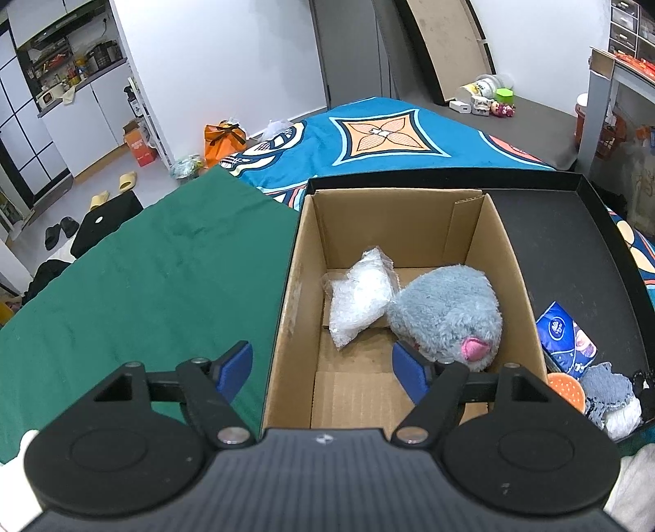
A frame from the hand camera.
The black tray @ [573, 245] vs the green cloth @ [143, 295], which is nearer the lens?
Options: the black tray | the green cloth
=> the black tray
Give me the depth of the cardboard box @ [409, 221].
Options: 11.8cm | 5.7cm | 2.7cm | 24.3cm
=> 24.3cm
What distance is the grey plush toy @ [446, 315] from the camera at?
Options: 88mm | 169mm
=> 169mm
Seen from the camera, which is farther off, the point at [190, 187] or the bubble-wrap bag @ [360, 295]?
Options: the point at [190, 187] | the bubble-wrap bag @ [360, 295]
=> the point at [190, 187]
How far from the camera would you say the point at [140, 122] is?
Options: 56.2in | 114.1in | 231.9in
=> 56.2in
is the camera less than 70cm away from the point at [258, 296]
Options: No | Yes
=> Yes
